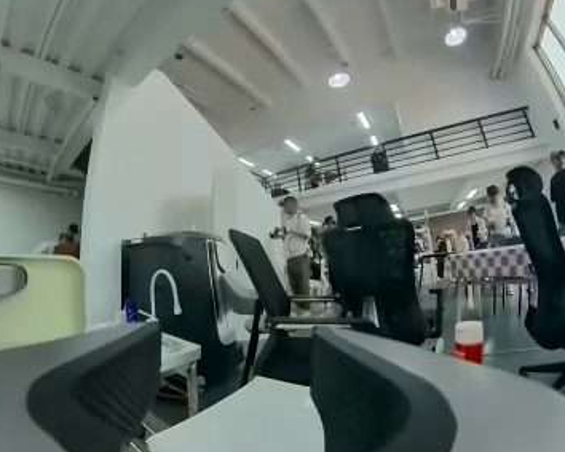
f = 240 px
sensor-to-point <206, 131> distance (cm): 353
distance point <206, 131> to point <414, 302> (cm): 356
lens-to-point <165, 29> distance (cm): 112
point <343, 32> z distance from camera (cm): 459
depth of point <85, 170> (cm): 279
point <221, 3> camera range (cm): 104
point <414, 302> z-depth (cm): 110
